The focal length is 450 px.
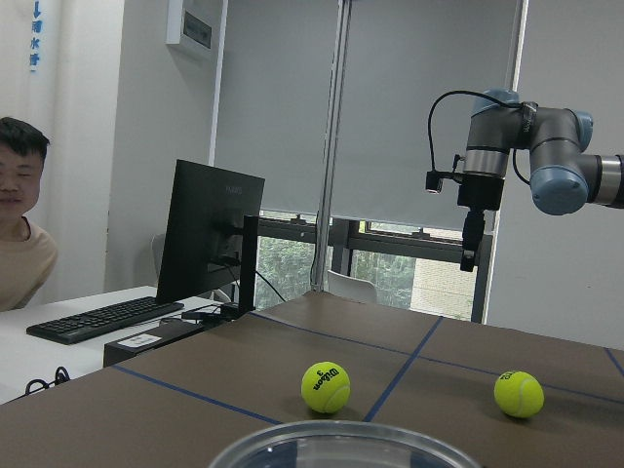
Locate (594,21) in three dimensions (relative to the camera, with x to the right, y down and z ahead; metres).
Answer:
(1.318, -1.000, 2.098)

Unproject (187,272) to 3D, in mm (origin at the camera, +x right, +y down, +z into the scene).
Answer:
(-290, 85, 1055)

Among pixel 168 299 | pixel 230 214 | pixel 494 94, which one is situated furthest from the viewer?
pixel 230 214

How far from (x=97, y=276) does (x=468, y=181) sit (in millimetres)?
1984

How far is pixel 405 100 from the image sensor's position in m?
2.45

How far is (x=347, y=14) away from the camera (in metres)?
1.35

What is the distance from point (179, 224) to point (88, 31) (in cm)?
171.9

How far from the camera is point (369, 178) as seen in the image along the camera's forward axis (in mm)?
2541

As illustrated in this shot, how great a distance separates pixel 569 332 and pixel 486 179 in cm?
177.2

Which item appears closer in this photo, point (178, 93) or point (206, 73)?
point (178, 93)

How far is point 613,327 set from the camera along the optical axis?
6.910 feet

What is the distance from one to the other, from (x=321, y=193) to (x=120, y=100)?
52.51 inches

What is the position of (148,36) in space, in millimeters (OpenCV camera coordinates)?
(-824, -1007, 2281)

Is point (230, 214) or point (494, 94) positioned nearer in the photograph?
point (494, 94)

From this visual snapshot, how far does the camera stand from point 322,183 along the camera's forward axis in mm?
1388

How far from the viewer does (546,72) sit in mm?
2177

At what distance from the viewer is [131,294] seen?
5.158 feet

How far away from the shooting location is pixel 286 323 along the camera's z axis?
3.406 feet

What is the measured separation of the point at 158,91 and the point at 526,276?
6.926 ft

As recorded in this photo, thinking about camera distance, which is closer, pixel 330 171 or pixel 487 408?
pixel 487 408

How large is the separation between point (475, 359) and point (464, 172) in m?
0.39

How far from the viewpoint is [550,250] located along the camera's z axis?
2.19m

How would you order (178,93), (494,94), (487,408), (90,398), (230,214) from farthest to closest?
(178,93) → (230,214) → (494,94) → (487,408) → (90,398)
